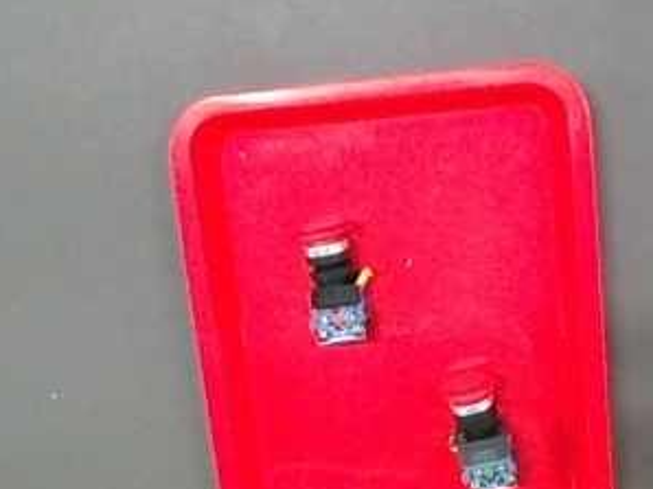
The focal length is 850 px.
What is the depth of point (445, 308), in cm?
56.7
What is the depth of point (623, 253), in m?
0.55
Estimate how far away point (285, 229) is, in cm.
56.7
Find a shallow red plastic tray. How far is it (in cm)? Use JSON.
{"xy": [454, 176], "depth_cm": 55.0}
